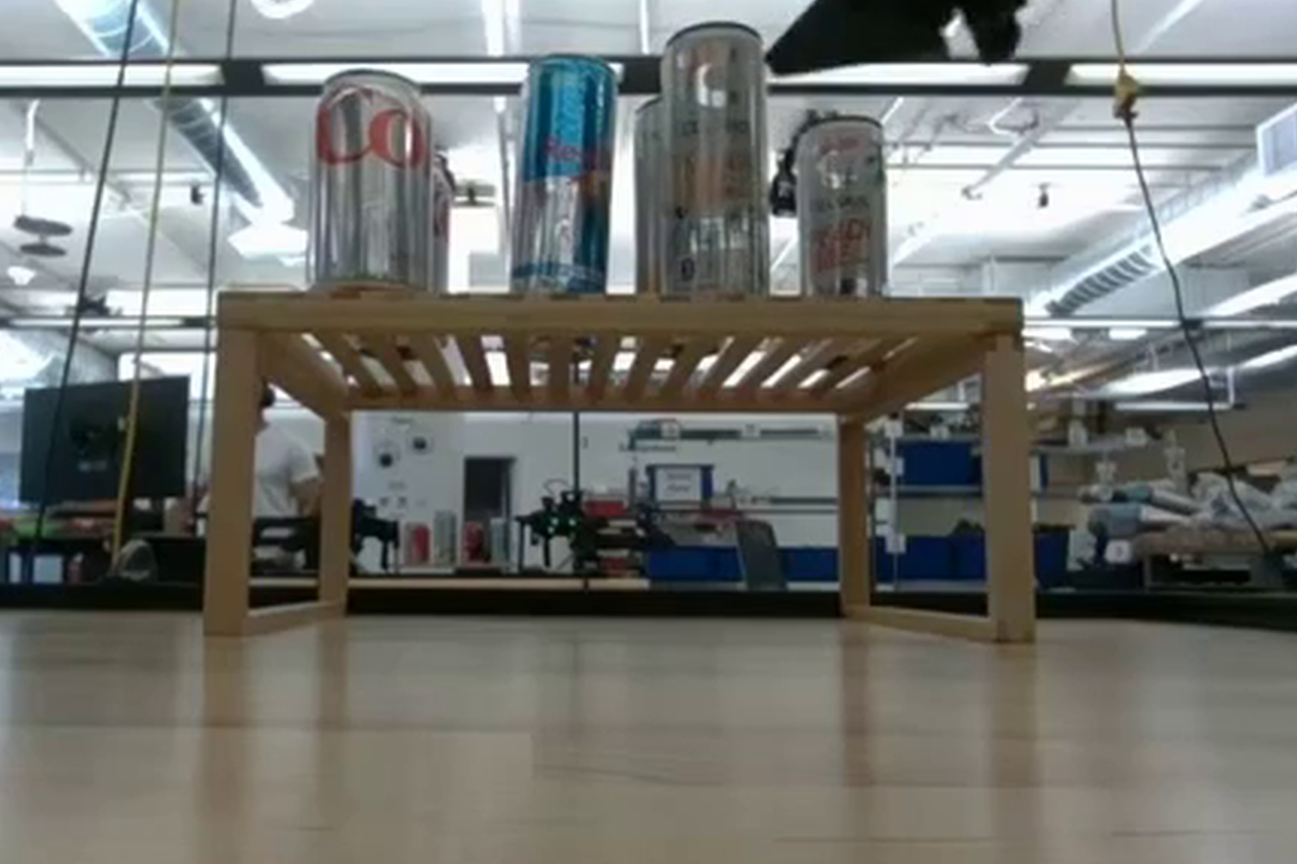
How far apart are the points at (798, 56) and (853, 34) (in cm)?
2.8
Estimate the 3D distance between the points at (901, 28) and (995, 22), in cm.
11.6
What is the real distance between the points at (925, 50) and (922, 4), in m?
0.040
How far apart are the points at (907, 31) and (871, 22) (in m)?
0.017
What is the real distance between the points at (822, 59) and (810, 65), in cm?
1.0
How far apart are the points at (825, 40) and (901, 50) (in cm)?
3.5
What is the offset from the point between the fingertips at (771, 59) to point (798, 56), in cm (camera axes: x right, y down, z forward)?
0.9, 0.5, -1.5
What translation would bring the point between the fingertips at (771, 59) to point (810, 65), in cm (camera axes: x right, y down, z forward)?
1.6, 0.6, -0.8
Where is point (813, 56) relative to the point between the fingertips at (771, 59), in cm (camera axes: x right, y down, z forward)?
1.4, 0.7, -2.0
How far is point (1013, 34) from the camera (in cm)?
45.6
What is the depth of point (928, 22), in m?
0.402
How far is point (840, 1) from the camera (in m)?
0.430
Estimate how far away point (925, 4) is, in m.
0.406
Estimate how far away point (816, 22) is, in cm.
43.8
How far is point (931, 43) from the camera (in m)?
0.433
